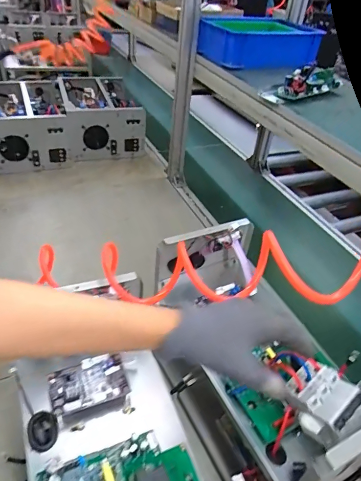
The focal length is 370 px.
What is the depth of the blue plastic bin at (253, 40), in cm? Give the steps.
Edge pixels: (197, 42), (321, 42)
Actual span ~ 33.8 cm
Span in pixels = 321 - 197 = 124 px
Depth = focal length * actual span / span in pixels = 370 * 33.8 / 124 = 100.9 cm
